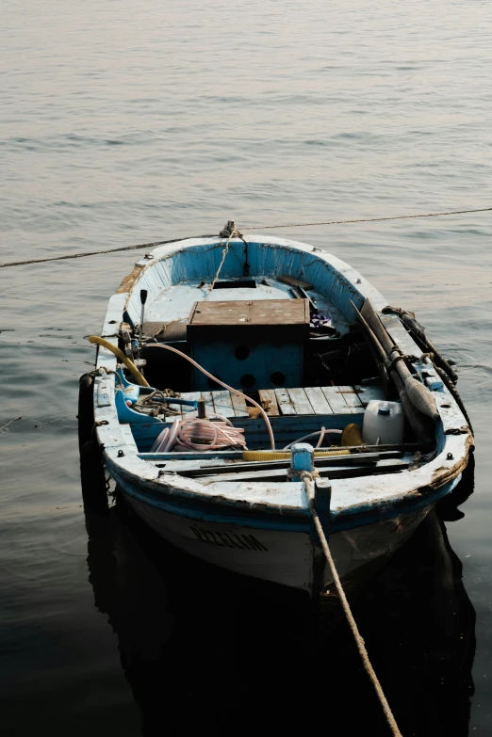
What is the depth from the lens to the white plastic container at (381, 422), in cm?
594.9
